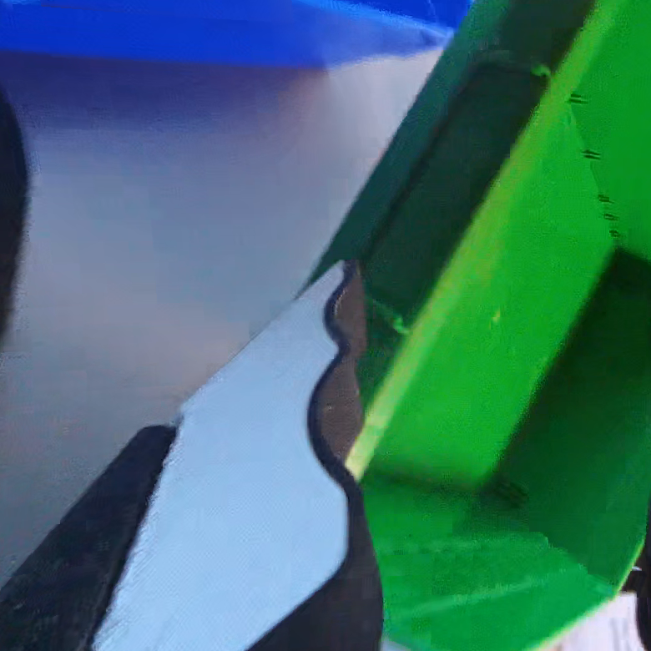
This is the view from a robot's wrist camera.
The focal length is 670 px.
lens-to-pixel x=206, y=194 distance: 33.6 centimeters
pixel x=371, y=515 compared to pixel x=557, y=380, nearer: Pixel x=371, y=515
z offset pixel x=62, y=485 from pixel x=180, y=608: 17.6 centimeters
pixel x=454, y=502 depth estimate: 34.3 centimeters
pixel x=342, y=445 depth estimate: 10.8 centimeters
